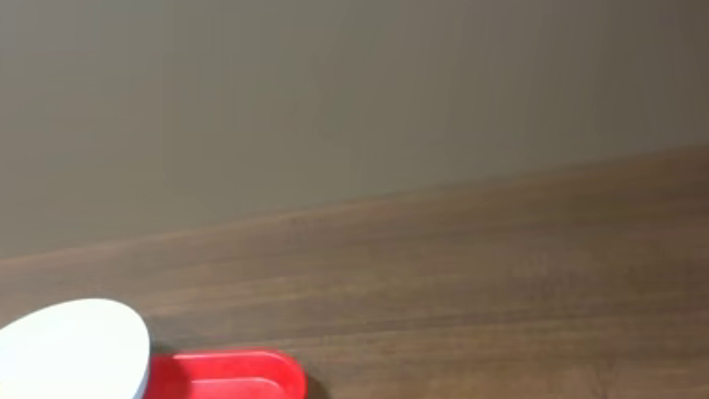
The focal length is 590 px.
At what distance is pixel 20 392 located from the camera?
399 mm

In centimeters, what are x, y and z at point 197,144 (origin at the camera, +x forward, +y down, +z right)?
(61.1, -5.8, -16.6)

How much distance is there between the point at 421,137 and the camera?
0.593 meters

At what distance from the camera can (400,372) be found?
36.9 centimetres

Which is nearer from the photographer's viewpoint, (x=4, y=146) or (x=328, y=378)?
(x=328, y=378)

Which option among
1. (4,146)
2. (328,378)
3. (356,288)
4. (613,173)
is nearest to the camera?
(328,378)

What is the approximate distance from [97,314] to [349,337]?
195 mm

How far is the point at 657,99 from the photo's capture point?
0.563m

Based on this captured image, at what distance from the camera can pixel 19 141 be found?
62.2cm

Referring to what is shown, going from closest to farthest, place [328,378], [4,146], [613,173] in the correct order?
[328,378] → [613,173] → [4,146]

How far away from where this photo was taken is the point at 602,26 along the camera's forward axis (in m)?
0.540

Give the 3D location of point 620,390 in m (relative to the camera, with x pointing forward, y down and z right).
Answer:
(0.327, 0.101, 0.138)

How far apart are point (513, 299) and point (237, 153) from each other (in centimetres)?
32.5

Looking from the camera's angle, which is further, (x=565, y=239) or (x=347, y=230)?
(x=347, y=230)

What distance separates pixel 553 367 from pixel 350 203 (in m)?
0.300

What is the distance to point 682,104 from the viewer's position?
0.564m

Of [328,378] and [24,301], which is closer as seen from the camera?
[328,378]

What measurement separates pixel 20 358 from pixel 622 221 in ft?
1.565

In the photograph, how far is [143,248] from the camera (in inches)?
24.34

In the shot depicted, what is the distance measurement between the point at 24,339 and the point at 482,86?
453mm

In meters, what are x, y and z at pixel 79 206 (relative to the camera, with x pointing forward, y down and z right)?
(0.656, 0.008, -0.322)

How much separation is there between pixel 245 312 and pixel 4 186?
390 mm

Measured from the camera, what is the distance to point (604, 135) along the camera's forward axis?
1.904 feet
